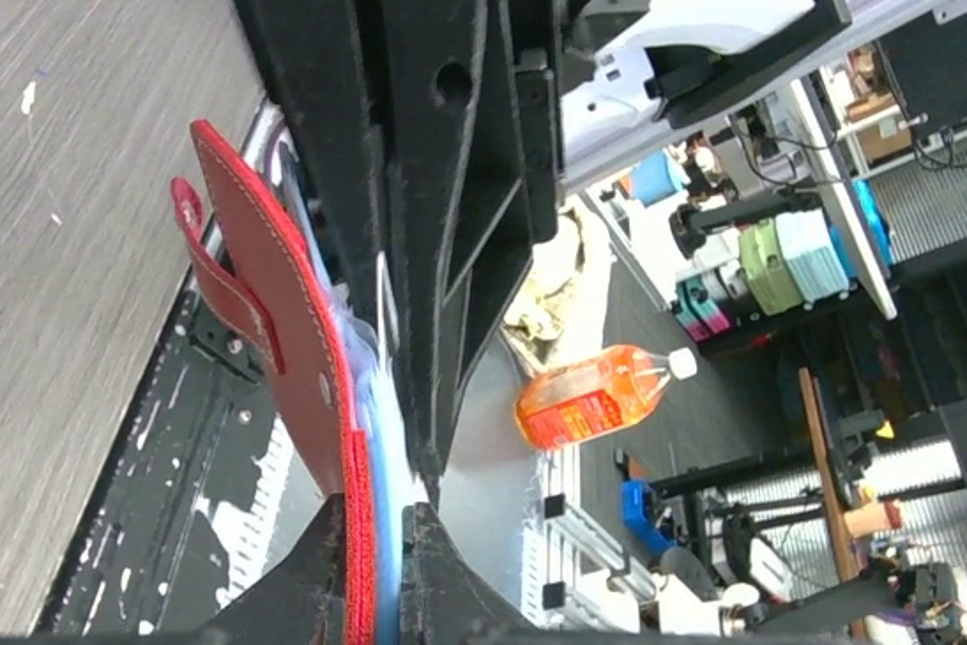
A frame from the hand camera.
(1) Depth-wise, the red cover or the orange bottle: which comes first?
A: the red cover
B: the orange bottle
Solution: A
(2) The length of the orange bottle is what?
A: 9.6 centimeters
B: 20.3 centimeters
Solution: B
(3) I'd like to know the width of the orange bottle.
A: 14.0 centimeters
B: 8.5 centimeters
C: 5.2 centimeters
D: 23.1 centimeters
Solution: B
